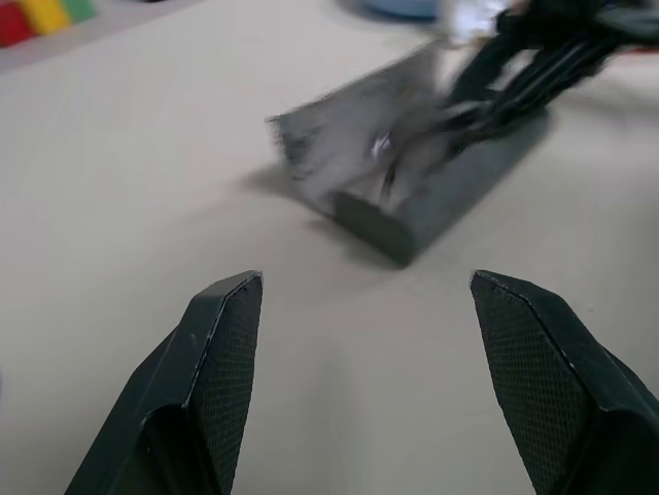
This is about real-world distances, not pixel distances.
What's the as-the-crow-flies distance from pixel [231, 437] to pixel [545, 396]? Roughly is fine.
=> approximately 6 cm
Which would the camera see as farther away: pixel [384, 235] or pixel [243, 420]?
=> pixel [384, 235]
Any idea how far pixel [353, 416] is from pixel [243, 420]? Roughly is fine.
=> approximately 6 cm
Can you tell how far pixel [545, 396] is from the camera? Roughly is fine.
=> approximately 7 cm
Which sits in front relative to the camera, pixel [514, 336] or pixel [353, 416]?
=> pixel [514, 336]
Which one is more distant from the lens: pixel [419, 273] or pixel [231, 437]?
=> pixel [419, 273]
